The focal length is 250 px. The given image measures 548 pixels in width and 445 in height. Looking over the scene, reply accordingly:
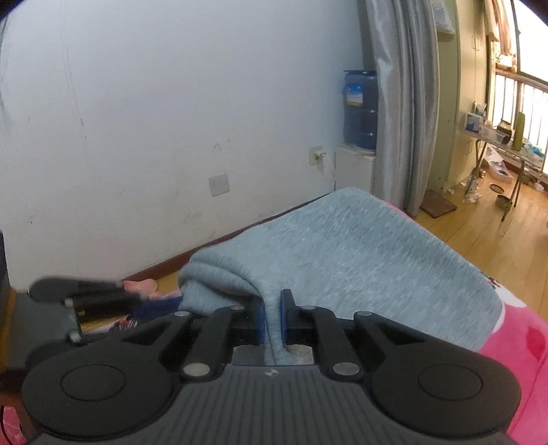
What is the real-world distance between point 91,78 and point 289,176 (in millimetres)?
937

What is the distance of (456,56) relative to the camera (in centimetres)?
81.9

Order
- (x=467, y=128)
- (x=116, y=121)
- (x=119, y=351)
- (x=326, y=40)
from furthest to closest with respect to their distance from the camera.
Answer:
(x=467, y=128)
(x=326, y=40)
(x=116, y=121)
(x=119, y=351)

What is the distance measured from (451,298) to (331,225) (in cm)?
10.6

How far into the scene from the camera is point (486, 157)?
154.1 centimetres

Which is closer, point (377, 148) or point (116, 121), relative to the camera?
point (116, 121)

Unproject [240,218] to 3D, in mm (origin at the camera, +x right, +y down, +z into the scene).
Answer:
(-151, -72, 1141)

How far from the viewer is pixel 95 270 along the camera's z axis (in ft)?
2.915

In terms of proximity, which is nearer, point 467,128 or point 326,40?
point 326,40

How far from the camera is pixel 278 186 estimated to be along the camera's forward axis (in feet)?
3.799

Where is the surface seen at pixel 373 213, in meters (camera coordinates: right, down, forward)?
(0.078, -0.016, 0.187)

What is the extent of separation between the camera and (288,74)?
35.60 inches

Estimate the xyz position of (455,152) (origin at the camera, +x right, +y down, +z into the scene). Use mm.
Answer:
(1060, -478, 1156)

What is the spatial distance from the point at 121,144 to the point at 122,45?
1.196 ft

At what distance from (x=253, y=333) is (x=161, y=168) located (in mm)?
918

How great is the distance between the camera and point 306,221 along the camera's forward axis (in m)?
0.200

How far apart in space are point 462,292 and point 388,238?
0.224 feet

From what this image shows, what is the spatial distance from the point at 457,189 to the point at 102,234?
6.499 ft

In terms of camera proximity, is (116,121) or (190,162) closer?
(116,121)

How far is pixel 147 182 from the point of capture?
85.3 cm

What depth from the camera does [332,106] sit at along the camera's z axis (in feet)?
3.527

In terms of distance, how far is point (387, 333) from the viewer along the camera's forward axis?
75mm

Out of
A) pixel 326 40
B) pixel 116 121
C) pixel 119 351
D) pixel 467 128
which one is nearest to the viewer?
pixel 119 351
